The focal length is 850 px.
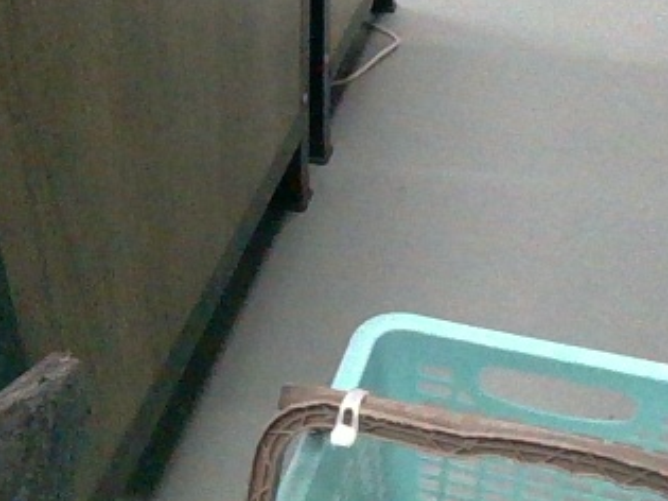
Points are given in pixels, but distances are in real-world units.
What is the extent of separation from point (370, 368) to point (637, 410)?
18.5 cm

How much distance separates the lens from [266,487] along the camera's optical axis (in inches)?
15.75

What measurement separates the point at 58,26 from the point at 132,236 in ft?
0.55

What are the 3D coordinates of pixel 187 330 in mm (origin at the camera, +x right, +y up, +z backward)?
(-118, -64, -690)

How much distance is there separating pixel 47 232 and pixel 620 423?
1.330ft

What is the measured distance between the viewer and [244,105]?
0.78m

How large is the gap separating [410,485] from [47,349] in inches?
12.69

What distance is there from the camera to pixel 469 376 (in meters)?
0.60

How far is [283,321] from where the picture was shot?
890 millimetres

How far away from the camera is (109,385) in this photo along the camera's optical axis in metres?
0.54

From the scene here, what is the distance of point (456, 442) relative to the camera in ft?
1.23

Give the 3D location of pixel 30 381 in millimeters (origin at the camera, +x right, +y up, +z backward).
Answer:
(-34, -14, -95)

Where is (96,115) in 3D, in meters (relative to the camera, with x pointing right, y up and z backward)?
(-0.132, 0.075, -0.472)

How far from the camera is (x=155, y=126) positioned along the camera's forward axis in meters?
0.57

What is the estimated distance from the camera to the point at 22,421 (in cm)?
9.0

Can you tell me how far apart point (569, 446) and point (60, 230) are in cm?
27.3

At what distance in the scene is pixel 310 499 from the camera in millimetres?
475

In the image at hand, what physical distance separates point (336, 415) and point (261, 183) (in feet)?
1.67
